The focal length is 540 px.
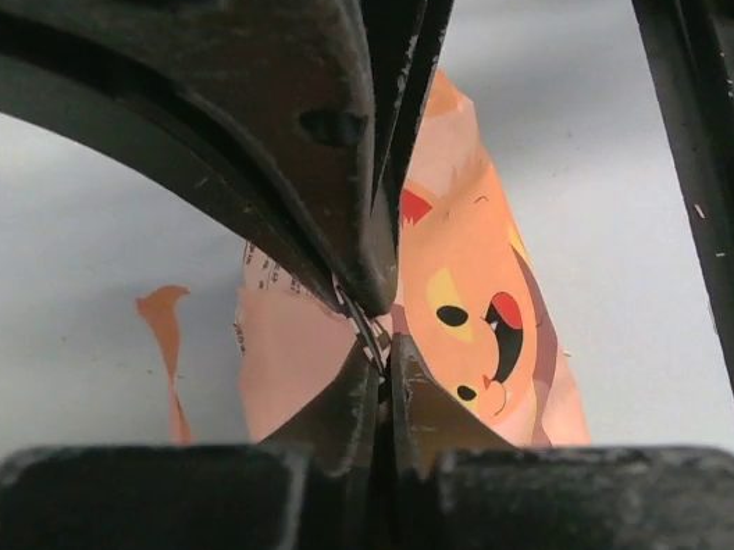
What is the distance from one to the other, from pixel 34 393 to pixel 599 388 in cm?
29.7

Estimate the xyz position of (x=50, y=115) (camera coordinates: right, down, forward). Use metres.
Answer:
(-0.040, -0.020, 0.070)

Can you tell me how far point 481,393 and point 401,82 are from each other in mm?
109

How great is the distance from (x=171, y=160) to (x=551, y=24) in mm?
293

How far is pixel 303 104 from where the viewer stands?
6.3 centimetres

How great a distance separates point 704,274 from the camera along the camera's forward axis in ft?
0.990

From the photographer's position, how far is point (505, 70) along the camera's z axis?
303 millimetres

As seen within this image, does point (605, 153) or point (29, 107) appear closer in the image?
point (29, 107)

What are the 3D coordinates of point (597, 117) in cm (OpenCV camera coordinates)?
(13.1, -9.0, 30.0)

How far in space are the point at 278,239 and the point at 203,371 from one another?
20.6 centimetres

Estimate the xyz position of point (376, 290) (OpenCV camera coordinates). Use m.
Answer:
(0.002, 0.004, 0.126)

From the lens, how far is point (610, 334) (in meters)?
0.288

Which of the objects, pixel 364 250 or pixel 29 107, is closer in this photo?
pixel 29 107

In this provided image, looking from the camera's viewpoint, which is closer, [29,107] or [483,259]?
[29,107]

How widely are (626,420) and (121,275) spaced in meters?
0.280

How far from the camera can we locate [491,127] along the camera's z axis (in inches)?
11.78

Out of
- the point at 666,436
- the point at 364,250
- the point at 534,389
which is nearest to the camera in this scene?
the point at 364,250

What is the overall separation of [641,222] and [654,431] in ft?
0.371

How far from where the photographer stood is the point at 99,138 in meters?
0.076

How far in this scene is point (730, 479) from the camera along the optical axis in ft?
0.105

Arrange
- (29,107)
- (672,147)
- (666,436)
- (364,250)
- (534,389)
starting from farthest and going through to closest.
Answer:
(672,147) → (666,436) → (534,389) → (364,250) → (29,107)

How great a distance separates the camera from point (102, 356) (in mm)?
291

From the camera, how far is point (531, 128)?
0.982 ft
